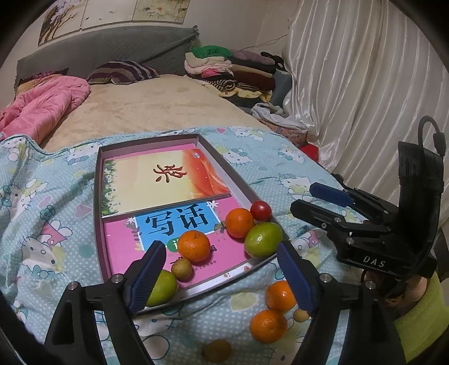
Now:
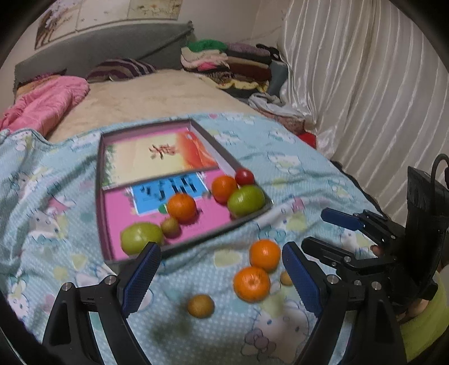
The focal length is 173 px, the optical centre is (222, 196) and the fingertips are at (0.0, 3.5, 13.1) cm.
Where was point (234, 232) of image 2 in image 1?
[252, 276]
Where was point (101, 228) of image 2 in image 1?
[103, 265]
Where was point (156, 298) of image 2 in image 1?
[172, 347]
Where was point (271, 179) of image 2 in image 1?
[285, 207]
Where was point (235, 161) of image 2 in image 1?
[249, 188]
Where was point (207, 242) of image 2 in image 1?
[225, 288]
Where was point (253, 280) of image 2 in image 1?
[269, 321]
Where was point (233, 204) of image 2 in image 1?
[251, 245]
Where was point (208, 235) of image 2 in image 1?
[225, 282]
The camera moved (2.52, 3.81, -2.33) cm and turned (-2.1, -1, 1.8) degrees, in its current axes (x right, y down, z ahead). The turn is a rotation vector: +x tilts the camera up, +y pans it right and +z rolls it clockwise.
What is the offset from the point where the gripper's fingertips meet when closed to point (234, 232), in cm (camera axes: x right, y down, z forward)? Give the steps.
In image 1: (252, 276)
Lens distortion: too large to triangulate
Depth ≈ 20.2 cm
Right of the camera = (x − centre x) × depth / focal length = (234 − 222) × 20.2 / 173 = 1.4 cm
Down from the camera = (y − centre y) × depth / focal length = (232 − 196) × 20.2 / 173 = 4.2 cm
From the fingertips = (right, down, depth) − fingertips = (1.4, 4.2, 20.2) − (0.0, 3.5, 13.1) = (1.4, 0.7, 7.1) cm
Between the fingers? no
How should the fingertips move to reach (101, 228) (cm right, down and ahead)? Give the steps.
In image 1: (103, 265)
Lens distortion: too large to triangulate
Depth ≈ 16.6 cm
Right of the camera ≈ -14.5 cm
Down from the camera ≈ 3.8 cm
From the fingertips = (right, down, depth) − fingertips = (-14.5, 3.8, 16.6) − (0.0, 3.5, 13.1) = (-14.5, 0.3, 3.5) cm
Between the fingers? no
